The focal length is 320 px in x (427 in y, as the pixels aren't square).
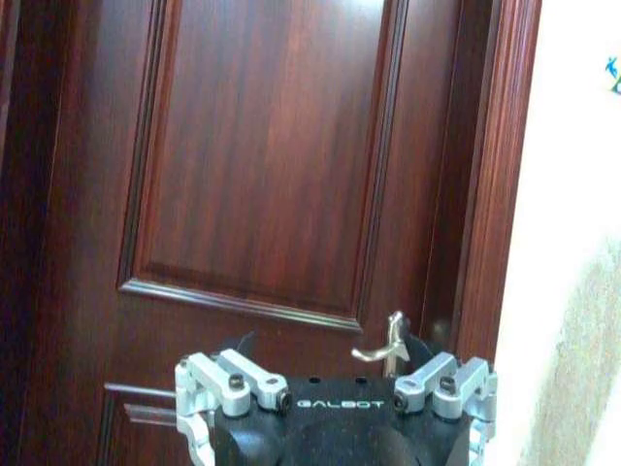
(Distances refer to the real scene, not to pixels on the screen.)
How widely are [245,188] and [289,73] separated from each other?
6.95 inches

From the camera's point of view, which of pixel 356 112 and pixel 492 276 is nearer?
pixel 492 276

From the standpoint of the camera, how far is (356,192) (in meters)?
0.60

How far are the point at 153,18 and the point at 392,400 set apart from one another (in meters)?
0.60

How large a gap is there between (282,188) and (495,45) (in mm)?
405

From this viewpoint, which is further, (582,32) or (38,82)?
(582,32)

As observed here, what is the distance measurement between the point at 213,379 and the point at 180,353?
1.515ft

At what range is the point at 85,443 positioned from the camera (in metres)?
0.52

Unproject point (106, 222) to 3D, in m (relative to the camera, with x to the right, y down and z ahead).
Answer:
(-0.350, -0.016, 0.520)

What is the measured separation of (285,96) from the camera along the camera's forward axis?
571mm

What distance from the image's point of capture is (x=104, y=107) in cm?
51.4

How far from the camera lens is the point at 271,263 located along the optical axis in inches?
22.58

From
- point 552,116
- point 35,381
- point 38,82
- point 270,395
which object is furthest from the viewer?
point 552,116

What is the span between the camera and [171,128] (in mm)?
538

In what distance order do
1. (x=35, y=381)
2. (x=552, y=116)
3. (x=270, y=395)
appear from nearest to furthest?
(x=270, y=395), (x=35, y=381), (x=552, y=116)

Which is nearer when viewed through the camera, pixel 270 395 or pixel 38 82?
pixel 270 395

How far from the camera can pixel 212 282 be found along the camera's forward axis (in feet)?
1.83

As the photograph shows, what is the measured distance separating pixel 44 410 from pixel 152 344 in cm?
18.0

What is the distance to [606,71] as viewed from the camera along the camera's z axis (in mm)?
570

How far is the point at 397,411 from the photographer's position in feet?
0.40

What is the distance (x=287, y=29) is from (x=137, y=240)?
1.257ft

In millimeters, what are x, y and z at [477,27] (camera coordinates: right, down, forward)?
(292, -281, 564)

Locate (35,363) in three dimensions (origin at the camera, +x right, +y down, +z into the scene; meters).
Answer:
(-0.450, 0.154, 0.499)
